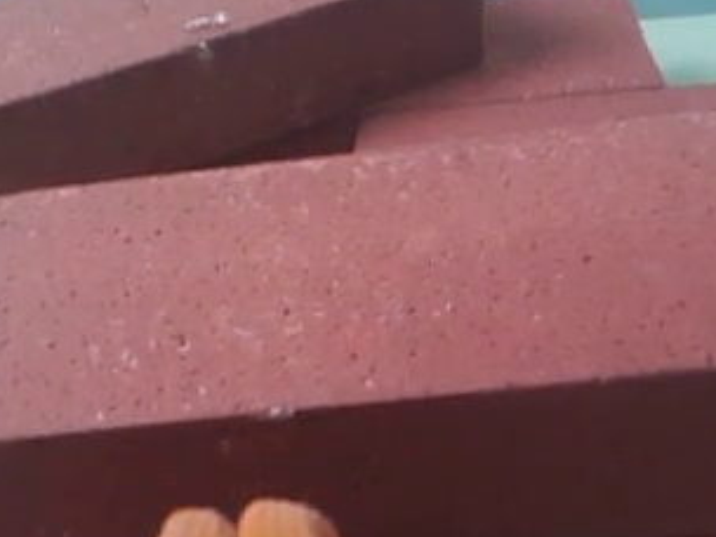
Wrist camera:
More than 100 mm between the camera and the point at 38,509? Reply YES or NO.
YES
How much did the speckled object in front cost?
The photo can't show what it cost, so I can't tell.
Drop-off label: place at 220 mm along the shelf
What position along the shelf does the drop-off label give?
The label gives 220 mm along the shelf.
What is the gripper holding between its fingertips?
Nothing that can be seen
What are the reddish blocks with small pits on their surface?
Bricks
